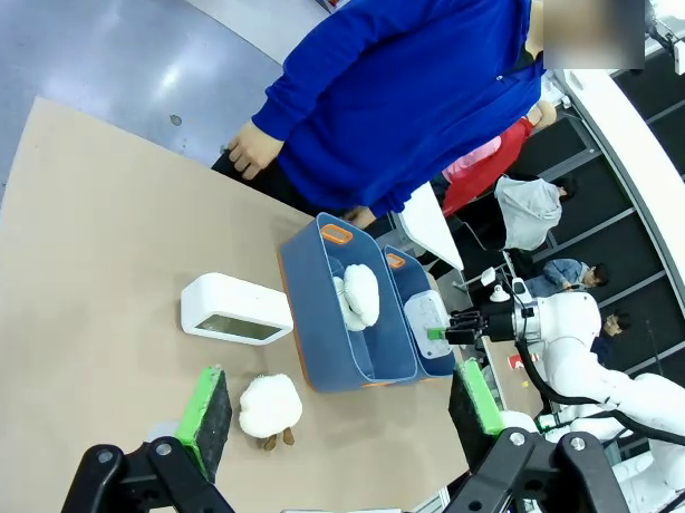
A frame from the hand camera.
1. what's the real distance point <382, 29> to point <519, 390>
It's about 2162 mm.
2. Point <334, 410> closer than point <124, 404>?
no
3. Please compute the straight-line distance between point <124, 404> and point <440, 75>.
approx 643 mm
